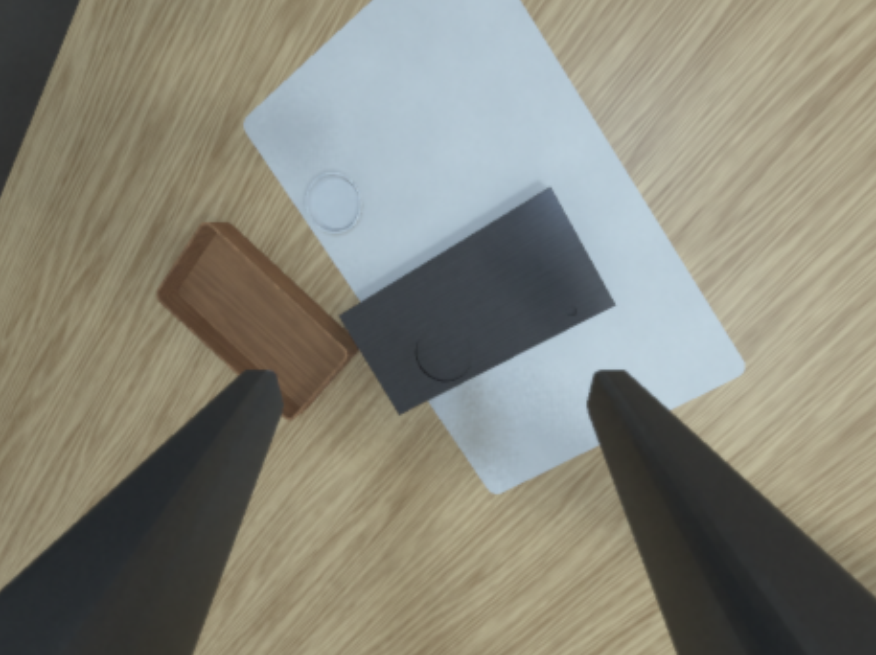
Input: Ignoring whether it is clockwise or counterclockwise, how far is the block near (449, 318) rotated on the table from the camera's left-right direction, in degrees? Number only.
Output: 31
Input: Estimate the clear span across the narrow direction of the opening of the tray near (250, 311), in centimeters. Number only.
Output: 9.6
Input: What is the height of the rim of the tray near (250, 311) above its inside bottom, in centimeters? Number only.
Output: 2.7
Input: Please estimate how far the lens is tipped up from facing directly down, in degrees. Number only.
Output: 17
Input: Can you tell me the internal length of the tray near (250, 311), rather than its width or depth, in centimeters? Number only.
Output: 18.1
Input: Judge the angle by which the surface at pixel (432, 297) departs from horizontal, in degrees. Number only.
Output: 0
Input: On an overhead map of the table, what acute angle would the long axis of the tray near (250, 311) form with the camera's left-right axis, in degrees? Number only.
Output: 42
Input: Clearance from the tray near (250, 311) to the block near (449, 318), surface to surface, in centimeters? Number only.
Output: 0.7
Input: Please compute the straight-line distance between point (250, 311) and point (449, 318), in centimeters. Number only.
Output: 21.0
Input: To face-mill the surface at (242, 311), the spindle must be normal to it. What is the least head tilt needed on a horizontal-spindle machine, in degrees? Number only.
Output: 90
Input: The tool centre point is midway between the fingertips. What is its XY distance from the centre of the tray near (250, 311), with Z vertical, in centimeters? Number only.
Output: 25.0
